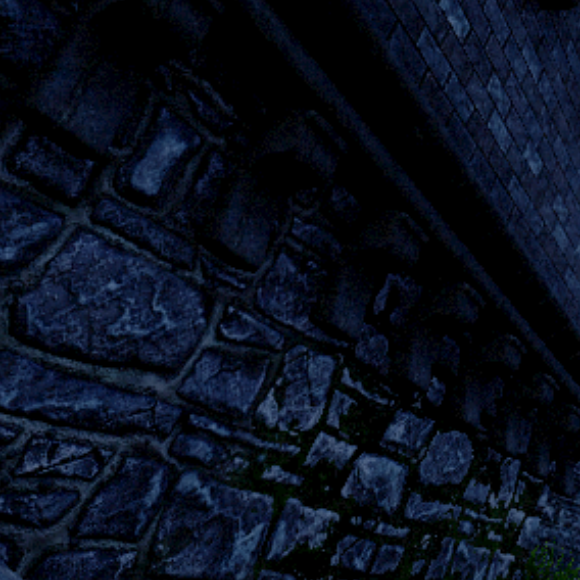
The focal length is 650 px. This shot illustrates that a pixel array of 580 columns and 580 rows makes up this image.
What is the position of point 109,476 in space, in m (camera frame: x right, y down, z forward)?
(-0.82, 0.89, 3.42)

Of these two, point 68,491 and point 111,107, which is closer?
point 111,107

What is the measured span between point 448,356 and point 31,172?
140 inches

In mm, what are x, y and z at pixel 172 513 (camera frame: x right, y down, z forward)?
(-576, 1181, 3721)

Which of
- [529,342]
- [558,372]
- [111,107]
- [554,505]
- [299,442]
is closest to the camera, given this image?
[111,107]

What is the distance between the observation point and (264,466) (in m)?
4.12

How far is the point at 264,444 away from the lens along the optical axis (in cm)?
409

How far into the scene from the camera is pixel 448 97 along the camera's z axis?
3.92 m

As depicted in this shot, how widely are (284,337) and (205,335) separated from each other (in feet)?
1.89

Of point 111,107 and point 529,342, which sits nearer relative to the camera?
point 111,107

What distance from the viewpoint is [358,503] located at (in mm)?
4859

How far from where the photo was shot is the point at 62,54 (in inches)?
109

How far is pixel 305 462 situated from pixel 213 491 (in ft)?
2.35

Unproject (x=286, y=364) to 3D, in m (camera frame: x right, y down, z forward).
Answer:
(0.02, 0.45, 4.09)

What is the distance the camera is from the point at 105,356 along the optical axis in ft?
10.8

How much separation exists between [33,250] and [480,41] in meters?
2.90

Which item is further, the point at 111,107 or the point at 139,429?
the point at 139,429

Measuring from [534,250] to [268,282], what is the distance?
2460 millimetres

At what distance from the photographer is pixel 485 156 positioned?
433cm

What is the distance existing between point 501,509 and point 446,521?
3.74 ft

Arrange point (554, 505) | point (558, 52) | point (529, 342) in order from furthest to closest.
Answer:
point (554, 505)
point (529, 342)
point (558, 52)

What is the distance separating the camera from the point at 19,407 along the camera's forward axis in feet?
10.1

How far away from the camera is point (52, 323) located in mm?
3082
